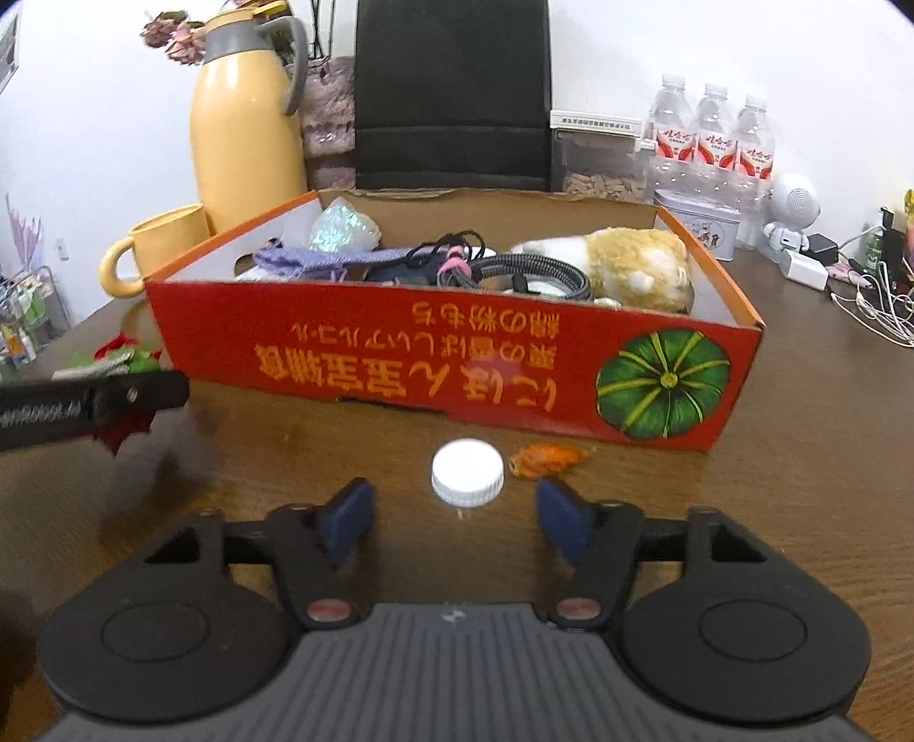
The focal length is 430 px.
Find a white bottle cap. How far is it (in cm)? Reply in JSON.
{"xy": [467, 471], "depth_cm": 16.9}
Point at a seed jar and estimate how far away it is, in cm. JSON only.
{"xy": [600, 172], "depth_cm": 43.3}
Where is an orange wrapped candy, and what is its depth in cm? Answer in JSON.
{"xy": [546, 457], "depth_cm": 17.3}
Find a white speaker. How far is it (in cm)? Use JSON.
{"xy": [792, 209], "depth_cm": 40.9}
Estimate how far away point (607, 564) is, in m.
0.069
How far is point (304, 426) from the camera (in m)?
0.205
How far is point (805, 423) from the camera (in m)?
0.195
